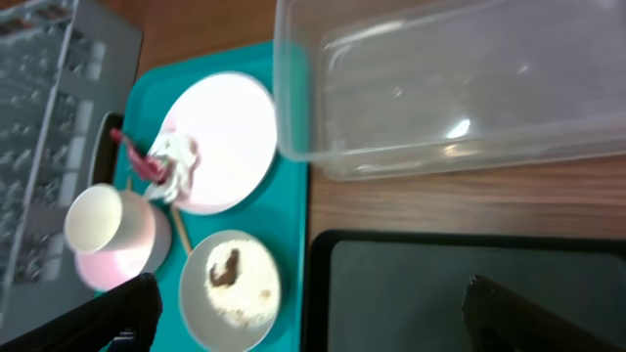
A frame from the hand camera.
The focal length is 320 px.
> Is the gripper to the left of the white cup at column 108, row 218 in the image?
no
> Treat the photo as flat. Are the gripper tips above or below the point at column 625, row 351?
above
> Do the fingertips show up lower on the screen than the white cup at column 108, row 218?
yes
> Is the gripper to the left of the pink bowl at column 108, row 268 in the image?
no
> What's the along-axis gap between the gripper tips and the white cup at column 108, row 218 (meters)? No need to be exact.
about 0.23 meters
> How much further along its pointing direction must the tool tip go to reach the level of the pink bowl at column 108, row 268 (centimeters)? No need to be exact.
about 24 centimeters
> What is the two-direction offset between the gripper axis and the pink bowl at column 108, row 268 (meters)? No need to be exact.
0.26 meters left, 0.21 meters down
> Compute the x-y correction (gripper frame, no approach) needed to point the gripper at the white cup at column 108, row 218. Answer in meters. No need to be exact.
0.23 meters left, 0.12 meters down
